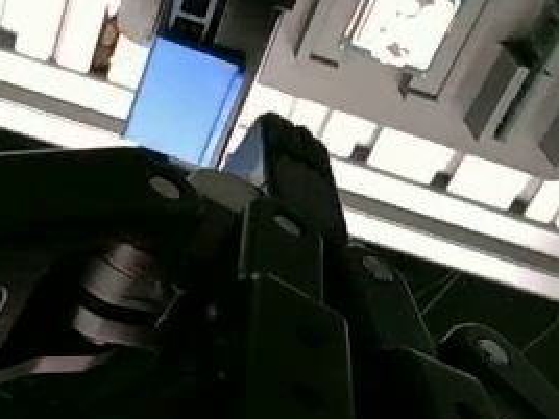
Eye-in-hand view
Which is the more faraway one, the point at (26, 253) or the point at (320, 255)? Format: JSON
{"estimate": "point at (320, 255)"}

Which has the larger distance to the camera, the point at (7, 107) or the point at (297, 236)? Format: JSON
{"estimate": "point at (7, 107)"}

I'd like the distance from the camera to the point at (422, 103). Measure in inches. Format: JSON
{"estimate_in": 13.4}

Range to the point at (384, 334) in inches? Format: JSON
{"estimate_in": 4.5}

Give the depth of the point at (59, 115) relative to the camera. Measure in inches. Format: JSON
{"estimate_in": 13.9}

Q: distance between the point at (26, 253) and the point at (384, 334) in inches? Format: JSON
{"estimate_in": 2.0}

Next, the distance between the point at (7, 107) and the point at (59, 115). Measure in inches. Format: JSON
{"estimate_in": 0.9}

